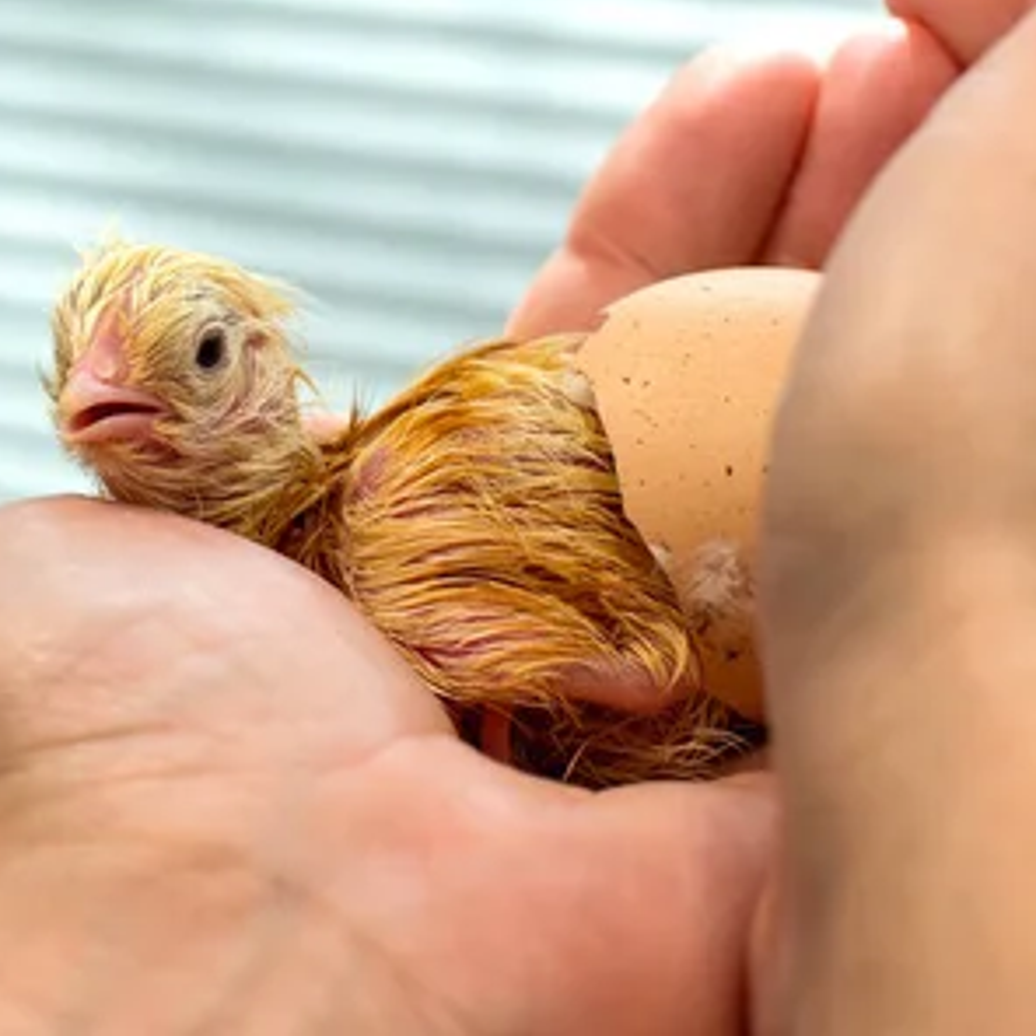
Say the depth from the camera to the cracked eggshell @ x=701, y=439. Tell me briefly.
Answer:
Somewhere near 13.3 inches.
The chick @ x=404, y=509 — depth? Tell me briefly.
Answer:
Approximately 14.1 inches.
